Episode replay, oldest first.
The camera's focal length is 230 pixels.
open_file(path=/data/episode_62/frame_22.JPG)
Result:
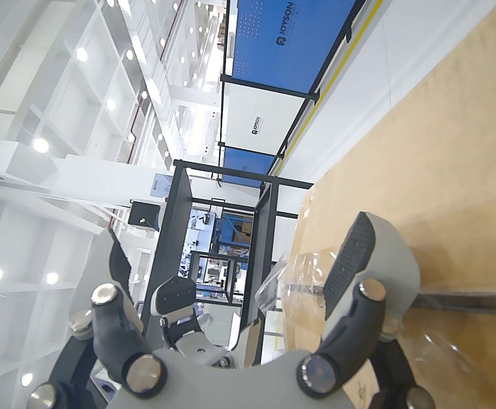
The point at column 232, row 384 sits 0.06m from the camera.
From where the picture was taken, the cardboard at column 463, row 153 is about 0.10m away.
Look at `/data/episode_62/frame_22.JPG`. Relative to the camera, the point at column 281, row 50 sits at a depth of 2.17m.
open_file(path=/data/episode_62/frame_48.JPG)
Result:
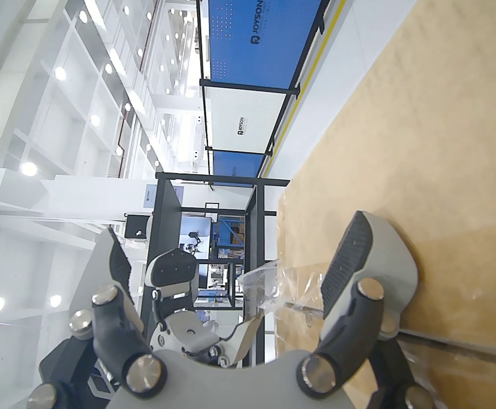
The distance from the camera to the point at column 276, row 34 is 2.07m.
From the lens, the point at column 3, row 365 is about 3.09m away.
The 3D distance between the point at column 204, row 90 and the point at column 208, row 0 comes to 0.81m.
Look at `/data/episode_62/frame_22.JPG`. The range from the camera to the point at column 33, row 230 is 3.72m.
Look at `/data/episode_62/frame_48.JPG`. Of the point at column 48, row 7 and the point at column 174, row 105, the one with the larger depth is the point at column 174, row 105.
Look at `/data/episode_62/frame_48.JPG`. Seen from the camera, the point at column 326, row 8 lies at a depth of 1.94m.
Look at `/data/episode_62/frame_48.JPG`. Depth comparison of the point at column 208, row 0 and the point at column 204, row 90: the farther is the point at column 204, row 90.
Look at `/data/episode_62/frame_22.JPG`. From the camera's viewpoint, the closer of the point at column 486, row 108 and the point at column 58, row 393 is the point at column 58, row 393.
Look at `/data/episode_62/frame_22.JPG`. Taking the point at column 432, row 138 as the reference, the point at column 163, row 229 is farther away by 0.61m.
